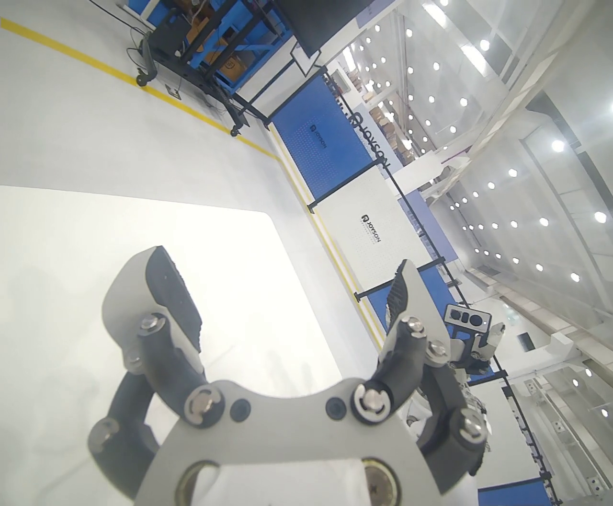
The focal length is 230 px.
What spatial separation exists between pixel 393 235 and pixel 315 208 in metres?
1.138

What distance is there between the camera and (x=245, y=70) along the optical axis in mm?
2670

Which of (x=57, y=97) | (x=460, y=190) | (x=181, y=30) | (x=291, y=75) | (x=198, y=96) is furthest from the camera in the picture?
(x=460, y=190)

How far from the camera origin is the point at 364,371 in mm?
2393

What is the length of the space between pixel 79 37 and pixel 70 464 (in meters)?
2.357

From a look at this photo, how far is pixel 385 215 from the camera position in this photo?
2873 mm

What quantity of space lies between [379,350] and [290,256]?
1852 millimetres

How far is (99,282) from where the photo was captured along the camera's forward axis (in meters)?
0.288

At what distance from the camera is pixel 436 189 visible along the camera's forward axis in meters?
6.337

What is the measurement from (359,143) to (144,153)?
2449 millimetres

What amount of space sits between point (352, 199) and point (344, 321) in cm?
158.0

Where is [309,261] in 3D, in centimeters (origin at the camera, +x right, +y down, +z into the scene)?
(13.2, 9.9, 260.9)

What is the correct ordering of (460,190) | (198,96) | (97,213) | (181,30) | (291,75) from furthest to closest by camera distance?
(460,190) > (291,75) > (198,96) > (181,30) > (97,213)

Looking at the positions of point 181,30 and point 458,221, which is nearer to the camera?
point 181,30

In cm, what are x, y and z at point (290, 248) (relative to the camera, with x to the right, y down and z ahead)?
(-6.9, -4.4, 240.9)

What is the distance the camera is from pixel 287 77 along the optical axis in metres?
2.959

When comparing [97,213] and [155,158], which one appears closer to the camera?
[97,213]

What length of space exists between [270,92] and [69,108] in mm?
2590

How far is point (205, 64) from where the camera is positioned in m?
2.366

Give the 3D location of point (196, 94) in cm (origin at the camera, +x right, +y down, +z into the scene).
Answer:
(-104.3, -163.0, 227.4)

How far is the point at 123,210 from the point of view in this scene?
361 millimetres

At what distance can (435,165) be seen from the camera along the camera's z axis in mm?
5240

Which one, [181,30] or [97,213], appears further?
[181,30]
